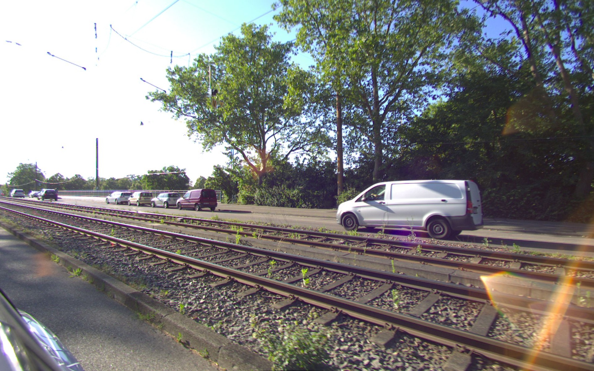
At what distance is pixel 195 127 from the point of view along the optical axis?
28.9m

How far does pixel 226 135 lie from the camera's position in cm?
2717

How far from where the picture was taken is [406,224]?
410 inches

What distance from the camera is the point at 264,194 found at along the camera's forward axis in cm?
2856

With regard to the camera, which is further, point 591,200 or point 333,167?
point 333,167

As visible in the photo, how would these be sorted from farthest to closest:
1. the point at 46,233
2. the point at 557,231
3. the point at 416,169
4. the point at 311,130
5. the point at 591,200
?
1. the point at 311,130
2. the point at 416,169
3. the point at 591,200
4. the point at 557,231
5. the point at 46,233

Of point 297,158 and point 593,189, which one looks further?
point 297,158

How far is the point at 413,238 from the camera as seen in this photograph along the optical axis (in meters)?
10.0

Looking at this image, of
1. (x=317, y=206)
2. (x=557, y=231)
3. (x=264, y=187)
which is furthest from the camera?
(x=264, y=187)

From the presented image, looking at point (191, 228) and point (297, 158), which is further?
point (297, 158)

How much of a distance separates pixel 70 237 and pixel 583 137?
20534 millimetres

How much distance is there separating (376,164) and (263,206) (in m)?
11.6

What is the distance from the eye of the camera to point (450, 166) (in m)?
18.5

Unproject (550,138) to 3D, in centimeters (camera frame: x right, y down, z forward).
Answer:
(1326, -232, 1584)

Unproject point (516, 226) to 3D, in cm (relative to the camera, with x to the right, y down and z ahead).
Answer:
(615, 113, 848)

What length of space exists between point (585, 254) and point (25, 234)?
15.4 m

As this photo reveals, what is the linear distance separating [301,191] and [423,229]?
15.9 m

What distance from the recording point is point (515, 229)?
8454 mm

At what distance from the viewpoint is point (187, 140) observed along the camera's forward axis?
30.2m

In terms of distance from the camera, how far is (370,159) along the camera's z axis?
2365 centimetres

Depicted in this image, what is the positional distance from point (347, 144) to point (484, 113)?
571 inches

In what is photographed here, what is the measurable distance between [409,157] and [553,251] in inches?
486

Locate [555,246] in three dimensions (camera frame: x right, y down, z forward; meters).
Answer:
(7.38, 1.69, 8.67)
